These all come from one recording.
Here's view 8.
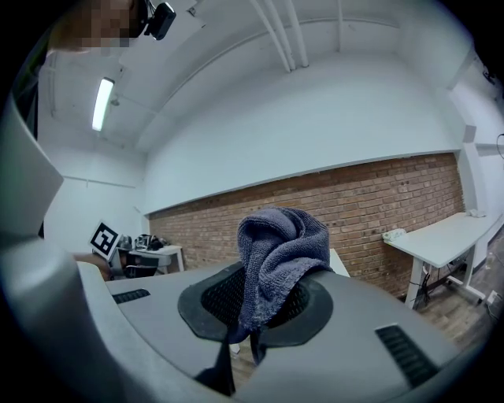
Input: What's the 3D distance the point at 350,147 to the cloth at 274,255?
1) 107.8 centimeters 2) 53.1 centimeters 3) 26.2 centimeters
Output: 1)
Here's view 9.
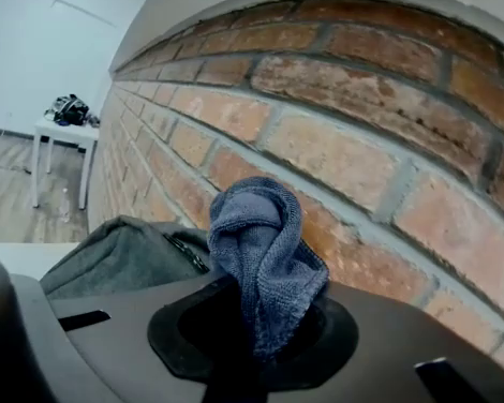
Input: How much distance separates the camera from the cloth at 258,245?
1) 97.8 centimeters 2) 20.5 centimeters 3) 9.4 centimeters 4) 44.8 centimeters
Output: 3)
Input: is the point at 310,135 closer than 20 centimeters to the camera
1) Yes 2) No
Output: 1)
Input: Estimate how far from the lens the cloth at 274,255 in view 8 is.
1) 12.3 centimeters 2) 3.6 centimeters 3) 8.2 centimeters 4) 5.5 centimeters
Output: 3)
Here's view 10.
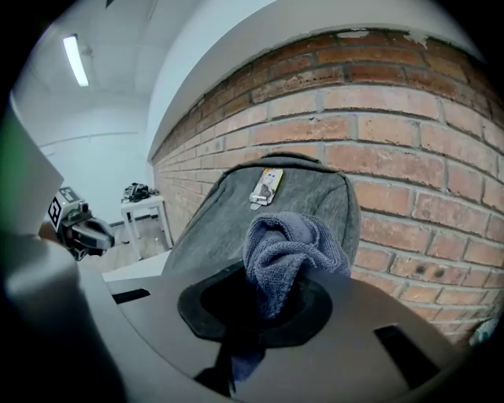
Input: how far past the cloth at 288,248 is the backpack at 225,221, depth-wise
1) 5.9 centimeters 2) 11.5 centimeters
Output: 2)
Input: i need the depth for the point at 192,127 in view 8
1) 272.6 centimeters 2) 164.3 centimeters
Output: 2)
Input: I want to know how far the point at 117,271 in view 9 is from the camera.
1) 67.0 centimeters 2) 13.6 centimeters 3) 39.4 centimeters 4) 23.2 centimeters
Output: 2)
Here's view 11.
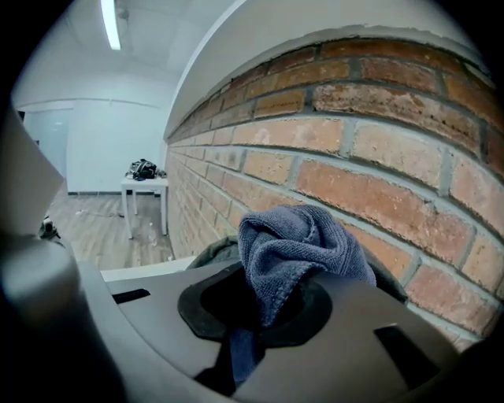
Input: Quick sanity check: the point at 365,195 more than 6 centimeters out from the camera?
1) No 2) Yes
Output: 2)
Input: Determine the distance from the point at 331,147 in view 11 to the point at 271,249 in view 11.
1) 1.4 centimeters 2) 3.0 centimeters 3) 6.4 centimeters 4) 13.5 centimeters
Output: 4)
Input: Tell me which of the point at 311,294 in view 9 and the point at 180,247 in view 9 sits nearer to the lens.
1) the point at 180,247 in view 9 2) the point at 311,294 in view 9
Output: 2)
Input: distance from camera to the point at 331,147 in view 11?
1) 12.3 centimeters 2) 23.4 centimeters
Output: 1)
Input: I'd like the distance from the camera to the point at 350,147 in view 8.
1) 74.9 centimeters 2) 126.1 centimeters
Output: 1)
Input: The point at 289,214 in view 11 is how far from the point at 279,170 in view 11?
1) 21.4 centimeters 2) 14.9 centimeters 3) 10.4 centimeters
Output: 3)
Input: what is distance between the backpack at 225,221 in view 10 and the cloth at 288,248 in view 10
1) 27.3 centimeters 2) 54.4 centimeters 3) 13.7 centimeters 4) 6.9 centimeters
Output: 3)
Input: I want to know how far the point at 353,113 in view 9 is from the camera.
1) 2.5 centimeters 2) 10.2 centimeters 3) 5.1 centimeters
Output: 2)
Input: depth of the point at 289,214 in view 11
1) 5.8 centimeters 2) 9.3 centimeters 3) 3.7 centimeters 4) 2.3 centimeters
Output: 2)
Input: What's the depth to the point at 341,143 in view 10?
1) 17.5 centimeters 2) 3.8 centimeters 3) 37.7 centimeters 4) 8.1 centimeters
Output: 1)
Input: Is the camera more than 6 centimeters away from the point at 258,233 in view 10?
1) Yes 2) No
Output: 1)
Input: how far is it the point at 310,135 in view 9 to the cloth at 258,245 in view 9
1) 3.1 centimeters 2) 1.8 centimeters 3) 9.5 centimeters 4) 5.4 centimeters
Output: 3)
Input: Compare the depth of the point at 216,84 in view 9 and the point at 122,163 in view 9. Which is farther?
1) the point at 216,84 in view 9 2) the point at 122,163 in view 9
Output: 2)
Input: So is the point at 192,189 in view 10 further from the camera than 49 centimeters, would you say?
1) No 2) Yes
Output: 2)
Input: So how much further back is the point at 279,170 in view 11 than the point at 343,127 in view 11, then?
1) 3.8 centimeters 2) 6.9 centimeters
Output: 2)
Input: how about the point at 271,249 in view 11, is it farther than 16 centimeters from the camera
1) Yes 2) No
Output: 2)
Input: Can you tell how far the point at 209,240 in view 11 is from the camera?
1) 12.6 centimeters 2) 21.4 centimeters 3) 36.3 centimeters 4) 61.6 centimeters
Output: 3)
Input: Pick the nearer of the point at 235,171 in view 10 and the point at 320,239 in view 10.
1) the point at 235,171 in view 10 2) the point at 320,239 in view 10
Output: 2)
